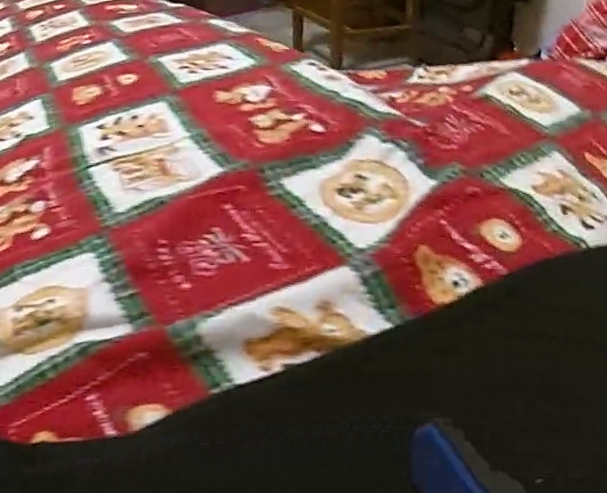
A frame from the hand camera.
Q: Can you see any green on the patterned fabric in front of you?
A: Yes, there is green bordering the squares on the fabric.
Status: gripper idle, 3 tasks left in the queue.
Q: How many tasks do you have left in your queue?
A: There are 3 tasks left in my queue.
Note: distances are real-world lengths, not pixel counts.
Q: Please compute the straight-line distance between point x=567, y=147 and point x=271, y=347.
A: 26.1 cm
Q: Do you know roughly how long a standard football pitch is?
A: About 105 metres
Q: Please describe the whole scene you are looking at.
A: A red, white and green checked cover with teddy bear designs is spread over what looks like a bed. A dark shape fills the lower part of the view, with a blue piece near the bottom edge. Some wooden furniture legs stand in the background.
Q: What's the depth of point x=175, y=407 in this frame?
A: 19.1 cm
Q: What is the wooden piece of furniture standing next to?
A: The bed-like surface covered in patterned fabric
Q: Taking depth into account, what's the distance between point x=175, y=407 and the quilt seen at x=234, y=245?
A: 9.7 cm
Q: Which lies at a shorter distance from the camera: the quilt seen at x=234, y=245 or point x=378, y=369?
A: Point x=378, y=369
